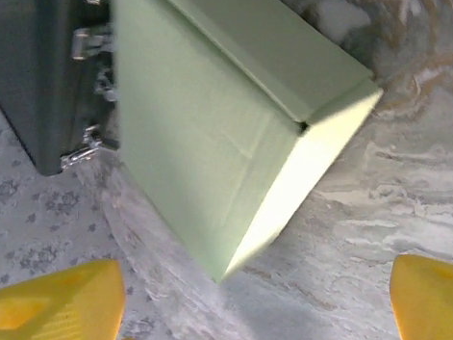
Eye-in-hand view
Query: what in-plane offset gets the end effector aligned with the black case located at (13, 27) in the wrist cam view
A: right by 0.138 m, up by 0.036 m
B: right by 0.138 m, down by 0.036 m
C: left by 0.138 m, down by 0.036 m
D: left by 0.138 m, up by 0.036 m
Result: D
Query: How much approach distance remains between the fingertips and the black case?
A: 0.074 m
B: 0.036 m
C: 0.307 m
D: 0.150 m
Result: D
